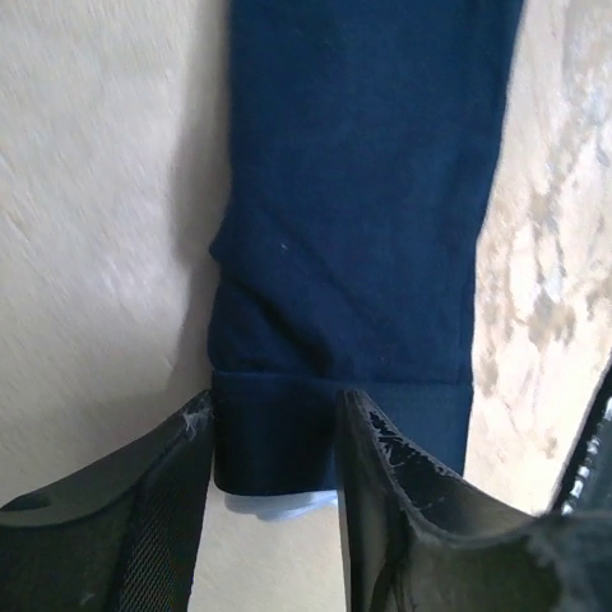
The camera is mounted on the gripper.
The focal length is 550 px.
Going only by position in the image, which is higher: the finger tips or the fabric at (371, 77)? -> the fabric at (371, 77)
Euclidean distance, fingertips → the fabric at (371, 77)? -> approximately 3.9 in
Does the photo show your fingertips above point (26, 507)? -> yes
